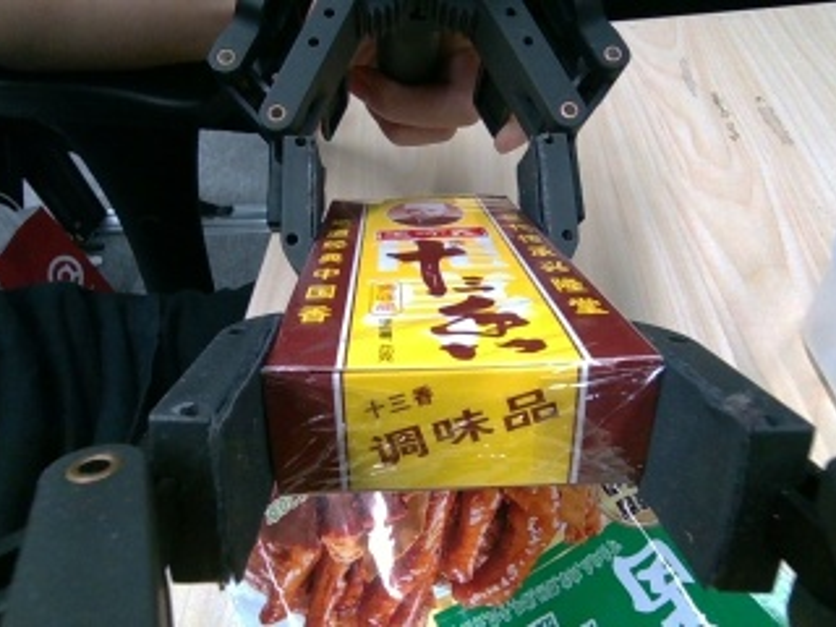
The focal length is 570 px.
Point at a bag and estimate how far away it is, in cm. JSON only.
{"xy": [19, 246], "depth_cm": 103.4}
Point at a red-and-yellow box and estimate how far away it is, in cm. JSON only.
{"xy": [461, 372], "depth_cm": 7.9}
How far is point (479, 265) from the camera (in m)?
0.122
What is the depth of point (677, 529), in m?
0.079
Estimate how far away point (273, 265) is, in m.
0.302
